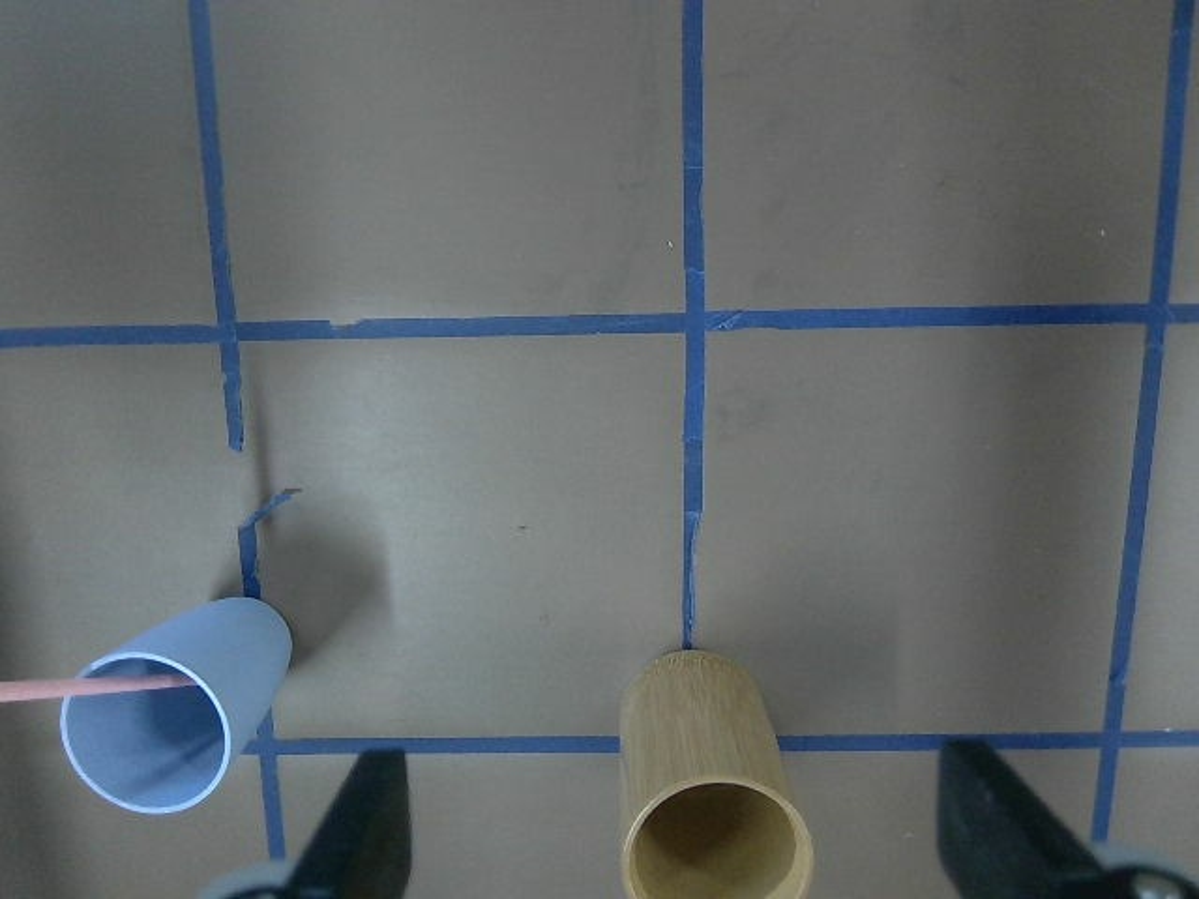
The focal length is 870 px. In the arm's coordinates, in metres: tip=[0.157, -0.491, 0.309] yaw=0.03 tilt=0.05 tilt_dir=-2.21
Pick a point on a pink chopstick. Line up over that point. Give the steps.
Pink chopstick: at (14, 692)
Going straight down, the gripper lands at: (644, 481)
Gap right in the image ≈ -0.274 m
Gap up in the image ≈ -0.068 m
Image right, in the arm's axes = (cos(yaw), sin(yaw)) = (cos(0.03), sin(0.03)) = (1.000, 0.030)
Image up, in the arm's axes = (-sin(yaw), cos(yaw)) = (-0.030, 1.000)
Move = gap right * image right + gap up * image up = -0.274 * (1.000, 0.030) + (-0.068) * (-0.030, 1.000) = (-0.272, -0.076) m
New position = tip + move = (0.157, -0.491) + (-0.272, -0.076) = (-0.115, -0.567) m
Length of the move = sqrt((-0.272)^2 + (-0.076)^2) = 0.282 m
Lined up to begin with (within 0.02 m)? 0.282 >= 0.02, so no
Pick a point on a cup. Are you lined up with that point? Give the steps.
Cup: at (152, 750)
Going straight down, the gripper lands at: (644, 481)
Gap right in the image ≈ -0.249 m
Gap up in the image ≈ -0.122 m
Image right, in the arm's axes = (cos(yaw), sin(yaw)) = (cos(0.03), sin(0.03)) = (1.000, 0.030)
Image up, in the arm's axes = (-sin(yaw), cos(yaw)) = (-0.030, 1.000)
Move = gap right * image right + gap up * image up = -0.249 * (1.000, 0.030) + (-0.122) * (-0.030, 1.000) = (-0.245, -0.129) m
New position = tip + move = (0.157, -0.491) + (-0.245, -0.129) = (-0.088, -0.620) m
Length of the move = sqrt((-0.245)^2 + (-0.129)^2) = 0.277 m
Lined up (within 0.02 m)? 0.277 >= 0.02, so no
